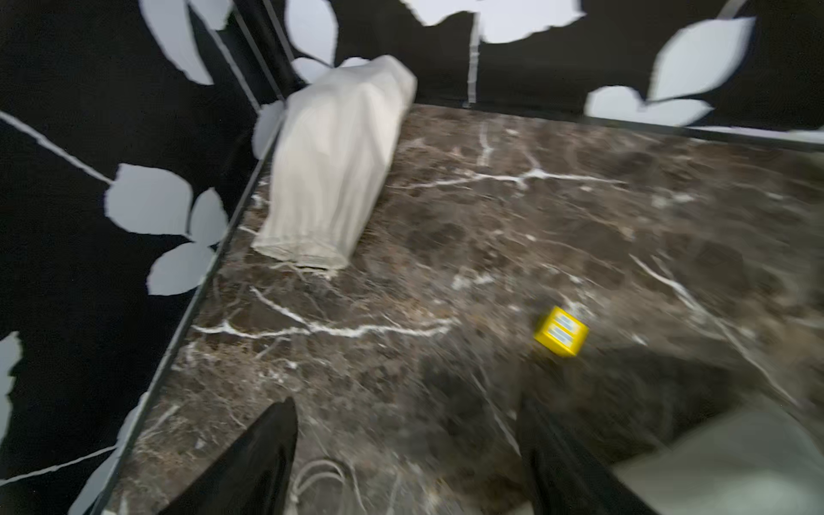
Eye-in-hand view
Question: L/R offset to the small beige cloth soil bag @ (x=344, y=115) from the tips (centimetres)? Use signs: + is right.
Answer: -6.1

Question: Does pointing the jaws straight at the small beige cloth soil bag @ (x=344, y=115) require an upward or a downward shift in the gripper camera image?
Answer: up

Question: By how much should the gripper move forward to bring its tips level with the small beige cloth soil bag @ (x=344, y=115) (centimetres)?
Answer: 26.0

